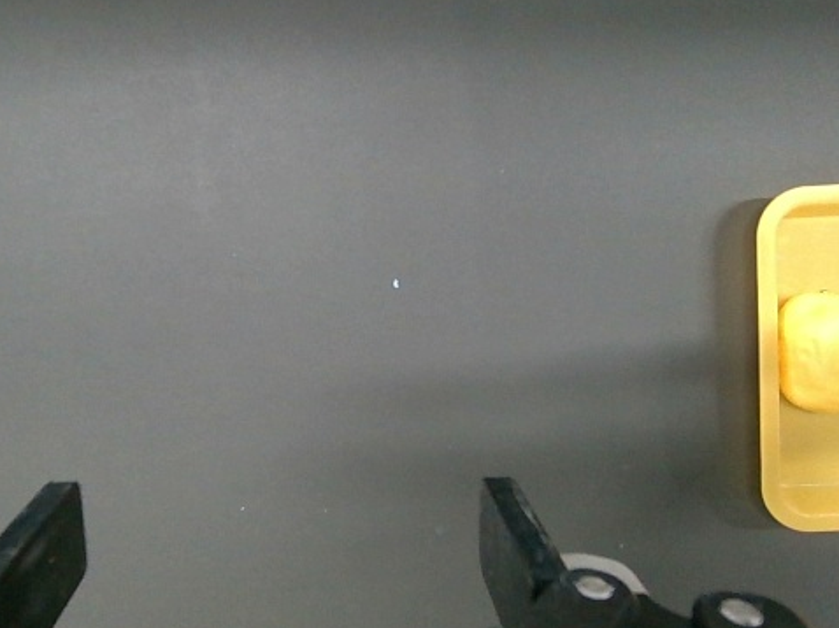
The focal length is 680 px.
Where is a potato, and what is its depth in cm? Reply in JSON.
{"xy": [827, 351], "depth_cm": 48.3}
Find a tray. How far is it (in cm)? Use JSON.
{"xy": [795, 495], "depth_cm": 52.9}
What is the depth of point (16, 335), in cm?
54.8
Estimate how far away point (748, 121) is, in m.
0.53
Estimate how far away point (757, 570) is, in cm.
54.7
